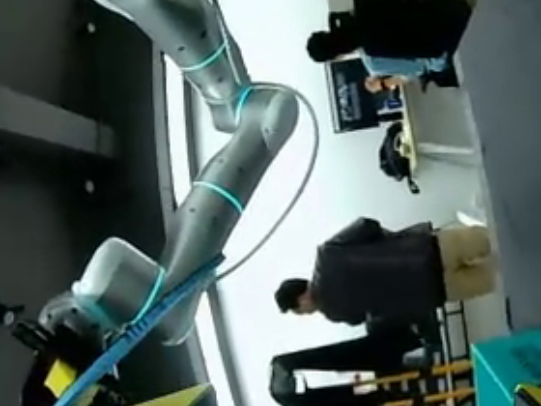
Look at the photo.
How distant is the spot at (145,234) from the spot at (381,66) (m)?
2.231
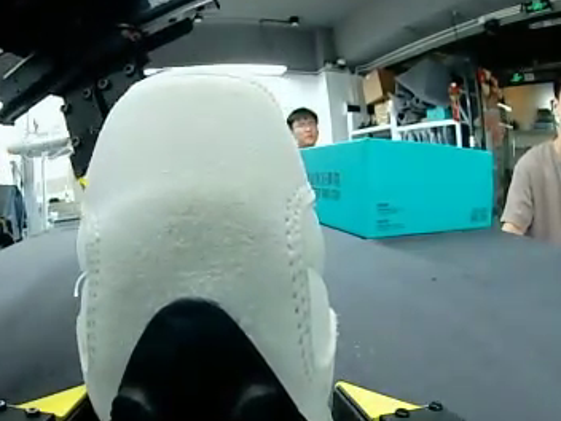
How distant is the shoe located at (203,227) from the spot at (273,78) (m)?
5.555
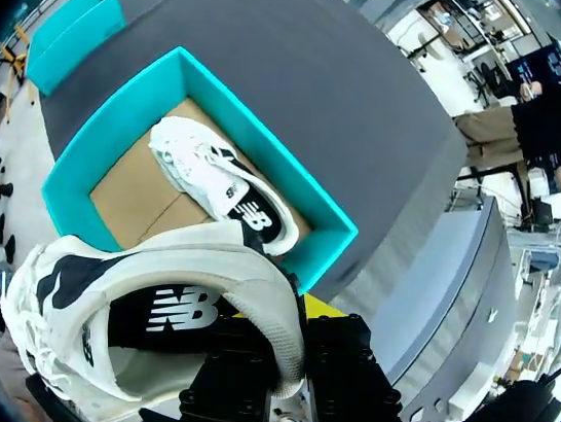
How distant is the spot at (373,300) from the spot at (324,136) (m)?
0.372
